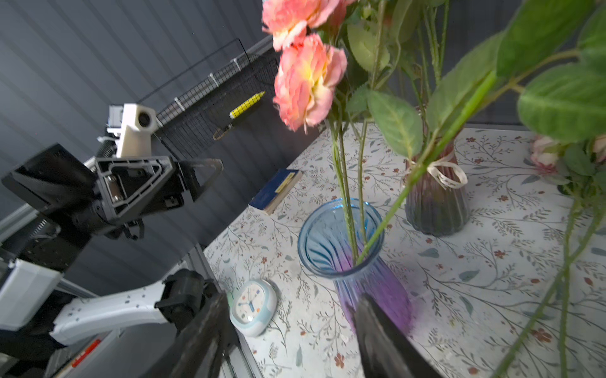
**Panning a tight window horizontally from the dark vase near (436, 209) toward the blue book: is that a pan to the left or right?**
Left.

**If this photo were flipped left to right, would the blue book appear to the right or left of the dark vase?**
Right.

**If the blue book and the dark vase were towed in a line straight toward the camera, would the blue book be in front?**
No.

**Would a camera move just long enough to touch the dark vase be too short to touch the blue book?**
Yes.

